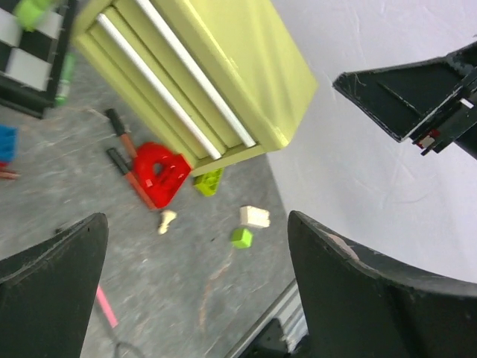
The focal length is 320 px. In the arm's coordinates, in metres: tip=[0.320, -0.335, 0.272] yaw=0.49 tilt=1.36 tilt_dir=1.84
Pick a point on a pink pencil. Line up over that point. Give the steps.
Pink pencil: at (103, 303)
Going straight down, the gripper lands at: (14, 269)
Error right in the image ≈ 0.103 m
Error up in the image ≈ -0.031 m
Image right, in the arm's axes = (cos(yaw), sin(yaw)) = (cos(0.49), sin(0.49)) = (0.882, 0.471)
Image up, in the arm's axes = (-sin(yaw), cos(yaw)) = (-0.471, 0.882)
Move = error right * image right + error up * image up = 0.103 * (0.882, 0.471) + (-0.031) * (-0.471, 0.882) = (0.105, 0.021) m
Goal = tip + move = (0.320, -0.335) + (0.105, 0.021) = (0.425, -0.314) m
Distance to move = sqrt(0.105^2 + 0.021^2) = 0.107 m
Lined up before the move (within 0.02 m)? 0.107 >= 0.02, so no
